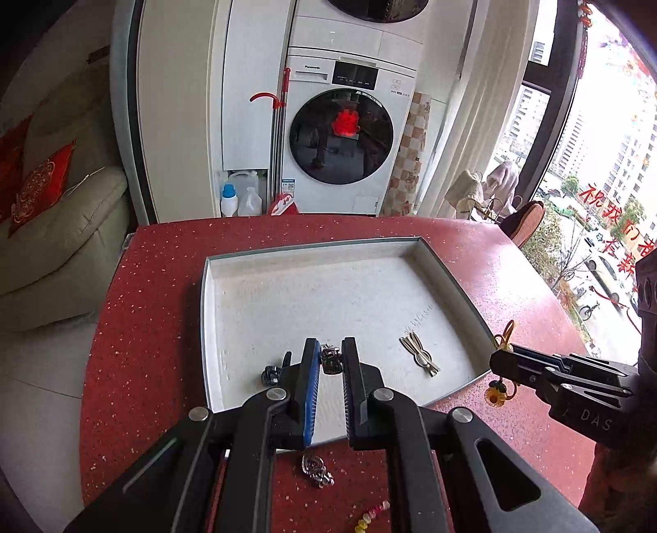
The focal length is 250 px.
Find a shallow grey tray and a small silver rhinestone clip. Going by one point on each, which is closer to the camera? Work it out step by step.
Shallow grey tray: pixel (230, 262), depth ≈ 27.9 cm
Small silver rhinestone clip: pixel (330, 359), depth ≈ 12.6 cm
Compare the depths: 12.6 < 27.9
Answer: small silver rhinestone clip
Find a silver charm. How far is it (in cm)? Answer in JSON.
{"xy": [317, 469], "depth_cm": 16.4}
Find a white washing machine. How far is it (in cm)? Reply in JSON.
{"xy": [340, 135], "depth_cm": 104.1}
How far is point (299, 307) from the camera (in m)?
0.28
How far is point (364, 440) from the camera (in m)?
0.07
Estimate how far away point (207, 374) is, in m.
0.18
